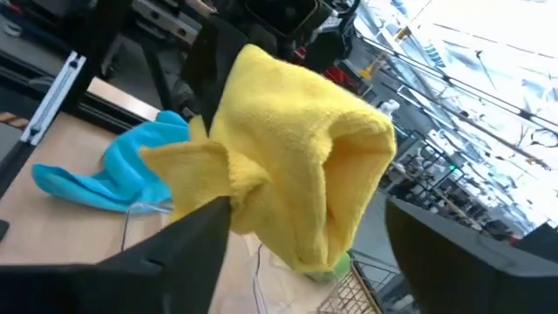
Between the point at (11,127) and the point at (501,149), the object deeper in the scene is the point at (501,149).
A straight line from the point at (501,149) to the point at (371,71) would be 2.388 metres long.
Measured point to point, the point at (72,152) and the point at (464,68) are 5.182 metres apart.
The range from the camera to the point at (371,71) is 5.075 metres.
